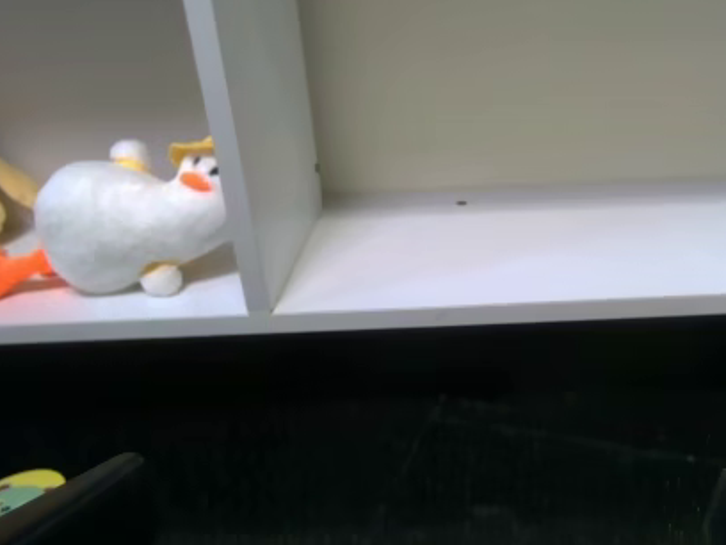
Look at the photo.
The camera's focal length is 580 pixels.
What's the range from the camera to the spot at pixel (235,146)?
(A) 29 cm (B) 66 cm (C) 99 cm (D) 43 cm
A
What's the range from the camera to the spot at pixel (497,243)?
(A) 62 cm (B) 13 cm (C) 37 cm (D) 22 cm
C
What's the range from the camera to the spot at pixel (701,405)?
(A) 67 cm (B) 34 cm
B
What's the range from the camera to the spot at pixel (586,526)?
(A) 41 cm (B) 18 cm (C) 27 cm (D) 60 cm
C
